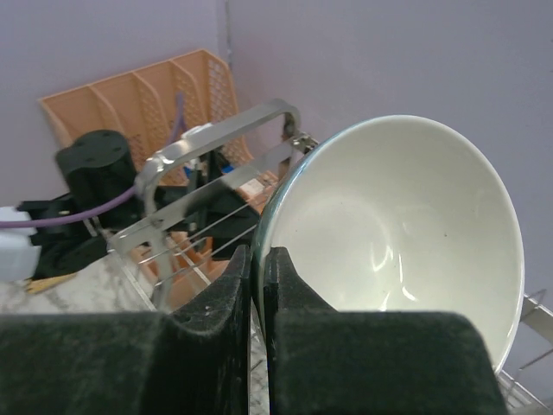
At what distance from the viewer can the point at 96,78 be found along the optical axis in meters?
0.597

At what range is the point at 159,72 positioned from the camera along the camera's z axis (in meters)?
0.657

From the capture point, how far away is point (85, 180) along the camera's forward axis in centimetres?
33.0

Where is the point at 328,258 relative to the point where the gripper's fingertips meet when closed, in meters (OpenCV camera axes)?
(0.035, 0.010, 0.042)

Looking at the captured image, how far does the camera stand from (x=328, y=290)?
0.189 meters

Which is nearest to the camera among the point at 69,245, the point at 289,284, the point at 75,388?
the point at 75,388

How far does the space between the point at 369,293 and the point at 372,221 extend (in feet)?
0.137

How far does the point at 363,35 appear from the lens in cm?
49.9

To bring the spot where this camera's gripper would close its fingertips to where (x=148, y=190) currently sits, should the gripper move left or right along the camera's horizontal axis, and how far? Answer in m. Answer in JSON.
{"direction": "left", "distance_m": 0.109}

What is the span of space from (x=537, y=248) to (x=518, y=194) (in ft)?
0.275

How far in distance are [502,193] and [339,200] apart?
0.269 feet

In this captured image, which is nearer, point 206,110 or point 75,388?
point 75,388

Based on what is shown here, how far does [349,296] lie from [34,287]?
650 mm

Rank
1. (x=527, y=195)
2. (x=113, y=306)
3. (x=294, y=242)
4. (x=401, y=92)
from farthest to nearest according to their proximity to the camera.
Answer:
1. (x=113, y=306)
2. (x=401, y=92)
3. (x=527, y=195)
4. (x=294, y=242)

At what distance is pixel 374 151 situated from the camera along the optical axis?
171mm

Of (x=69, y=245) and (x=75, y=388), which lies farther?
(x=69, y=245)

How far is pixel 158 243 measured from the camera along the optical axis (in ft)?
1.145

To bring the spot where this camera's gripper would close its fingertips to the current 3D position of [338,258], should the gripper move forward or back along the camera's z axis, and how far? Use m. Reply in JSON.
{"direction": "forward", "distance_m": 0.044}

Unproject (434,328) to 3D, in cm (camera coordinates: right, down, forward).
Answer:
(1.6, 1.2, 3.4)

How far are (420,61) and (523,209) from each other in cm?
24.2

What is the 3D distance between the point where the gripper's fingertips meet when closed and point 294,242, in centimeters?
3.2

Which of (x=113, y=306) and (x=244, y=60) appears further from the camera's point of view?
(x=244, y=60)

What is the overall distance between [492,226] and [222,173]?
0.920 ft

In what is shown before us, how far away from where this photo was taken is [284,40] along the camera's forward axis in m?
0.617

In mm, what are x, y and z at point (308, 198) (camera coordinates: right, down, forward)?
(16, -6, 178)

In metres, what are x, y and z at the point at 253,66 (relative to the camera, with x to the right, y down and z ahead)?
(-0.051, -0.300, 0.712)

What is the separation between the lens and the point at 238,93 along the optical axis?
2.611 feet
